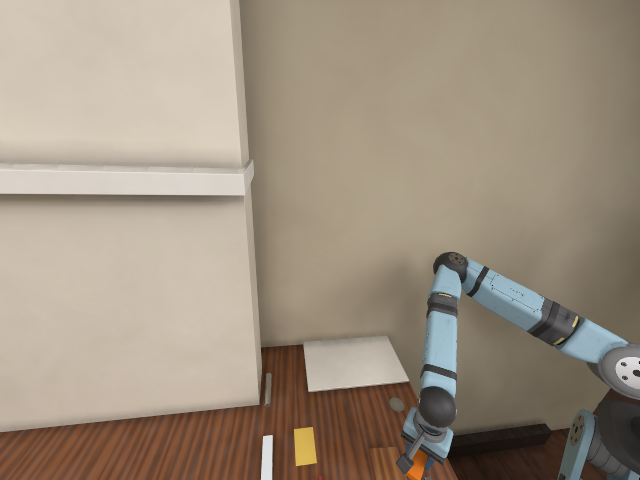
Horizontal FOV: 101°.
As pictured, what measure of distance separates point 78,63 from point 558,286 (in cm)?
164.0

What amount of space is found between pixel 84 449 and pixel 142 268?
0.547 metres

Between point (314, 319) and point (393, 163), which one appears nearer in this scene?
point (393, 163)

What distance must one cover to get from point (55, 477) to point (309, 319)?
0.753m

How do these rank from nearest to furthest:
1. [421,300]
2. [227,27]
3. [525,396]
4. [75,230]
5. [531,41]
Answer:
[227,27] < [75,230] < [531,41] < [421,300] < [525,396]

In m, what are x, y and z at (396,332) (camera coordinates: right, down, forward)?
(0.319, 0.385, 1.099)

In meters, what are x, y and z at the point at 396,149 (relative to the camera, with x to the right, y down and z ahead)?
(0.228, -0.269, 0.786)

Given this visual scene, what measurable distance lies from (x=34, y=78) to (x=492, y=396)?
2000 millimetres

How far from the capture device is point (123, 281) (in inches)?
23.28

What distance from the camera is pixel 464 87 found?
2.432 ft

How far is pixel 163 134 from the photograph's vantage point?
484mm

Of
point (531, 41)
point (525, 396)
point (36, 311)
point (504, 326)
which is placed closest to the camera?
point (36, 311)

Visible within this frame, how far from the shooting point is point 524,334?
1221mm

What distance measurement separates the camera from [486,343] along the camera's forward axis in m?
1.210

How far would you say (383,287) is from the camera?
99.2cm

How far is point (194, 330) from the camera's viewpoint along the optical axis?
0.673 meters

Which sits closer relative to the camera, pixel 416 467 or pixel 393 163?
pixel 416 467

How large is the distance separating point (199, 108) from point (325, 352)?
88.2 centimetres

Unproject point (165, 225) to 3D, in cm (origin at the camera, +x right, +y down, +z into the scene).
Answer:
(-32.4, -3.0, 55.3)

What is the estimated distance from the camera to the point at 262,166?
752 mm

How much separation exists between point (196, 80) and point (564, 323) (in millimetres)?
962

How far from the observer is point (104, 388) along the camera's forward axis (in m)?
0.709

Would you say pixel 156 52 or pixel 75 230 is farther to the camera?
pixel 75 230
